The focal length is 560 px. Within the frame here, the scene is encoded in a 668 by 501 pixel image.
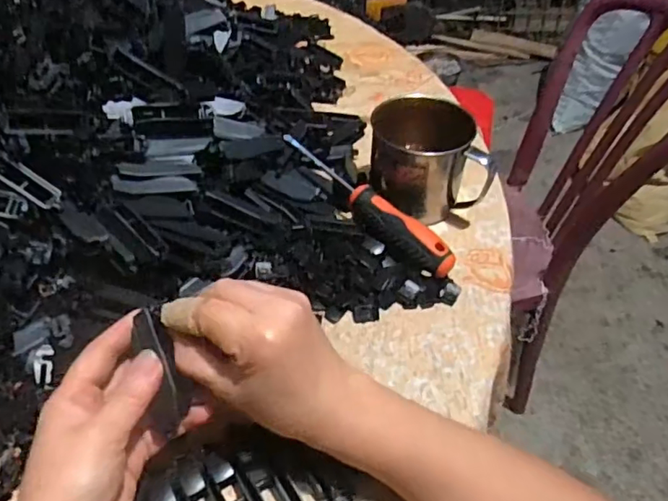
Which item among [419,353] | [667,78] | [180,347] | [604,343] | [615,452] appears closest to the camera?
[180,347]

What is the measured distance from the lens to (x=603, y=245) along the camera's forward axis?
1.45 m

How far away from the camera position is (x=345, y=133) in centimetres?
59.8

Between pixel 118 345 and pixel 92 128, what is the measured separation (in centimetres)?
20.3

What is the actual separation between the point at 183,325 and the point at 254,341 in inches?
1.83

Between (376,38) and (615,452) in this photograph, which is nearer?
(376,38)

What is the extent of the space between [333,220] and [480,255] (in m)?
0.14

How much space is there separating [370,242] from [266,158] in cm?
13.3

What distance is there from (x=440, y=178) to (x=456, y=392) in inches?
7.59

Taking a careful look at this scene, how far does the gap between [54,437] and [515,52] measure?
1919mm

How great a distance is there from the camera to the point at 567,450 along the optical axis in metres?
1.15

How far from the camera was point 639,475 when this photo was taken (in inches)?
44.22

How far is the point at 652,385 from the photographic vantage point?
1211 mm

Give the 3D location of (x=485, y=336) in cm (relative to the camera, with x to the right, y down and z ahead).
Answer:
(12.1, 6.8, 44.4)

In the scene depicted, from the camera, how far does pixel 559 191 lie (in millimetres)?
940

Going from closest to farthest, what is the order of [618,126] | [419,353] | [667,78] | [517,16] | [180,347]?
[180,347] < [419,353] < [667,78] < [618,126] < [517,16]

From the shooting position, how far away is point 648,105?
0.74m

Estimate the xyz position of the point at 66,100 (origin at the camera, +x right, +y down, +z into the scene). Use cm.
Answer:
(-21.5, -12.0, 44.4)

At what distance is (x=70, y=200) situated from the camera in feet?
1.41

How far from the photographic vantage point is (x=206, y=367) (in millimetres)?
311

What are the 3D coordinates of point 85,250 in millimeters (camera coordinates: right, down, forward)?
(-186, 0, 417)

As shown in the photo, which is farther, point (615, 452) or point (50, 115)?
point (615, 452)

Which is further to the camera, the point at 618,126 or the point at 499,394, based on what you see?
the point at 499,394
